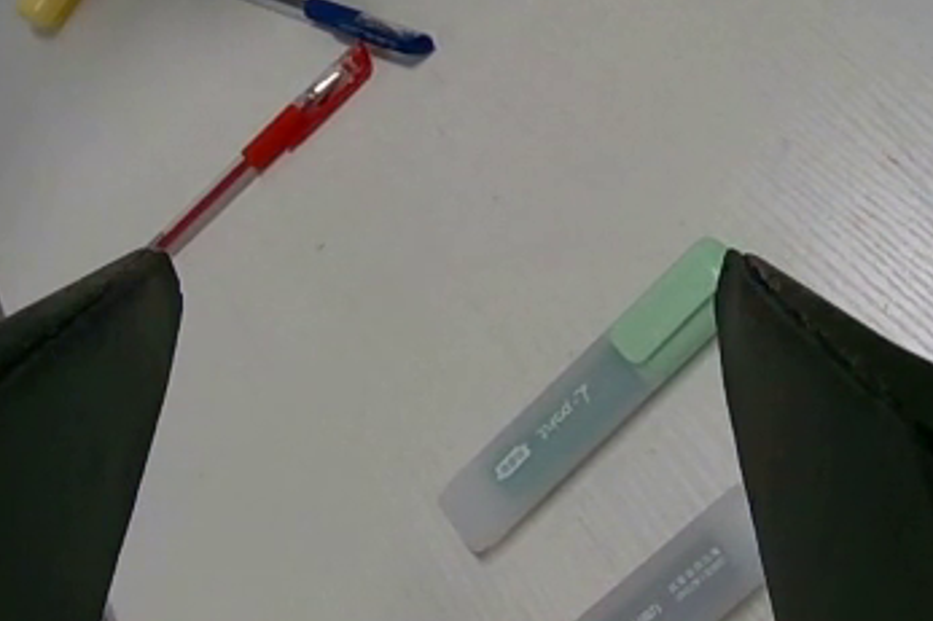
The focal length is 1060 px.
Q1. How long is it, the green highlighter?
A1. 4.3 inches

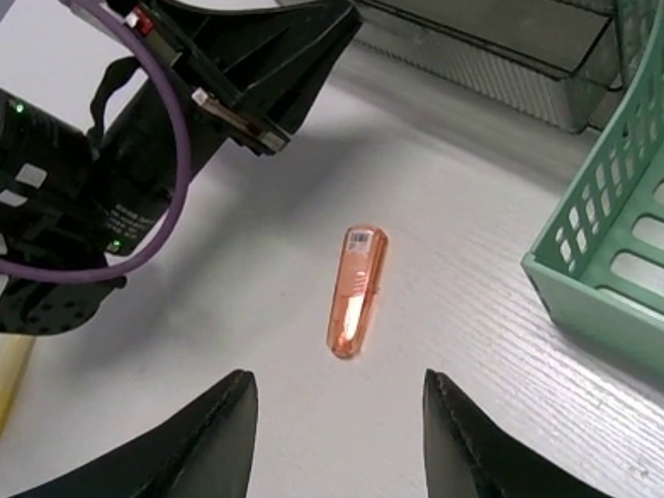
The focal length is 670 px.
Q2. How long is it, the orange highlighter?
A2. 3.4 inches

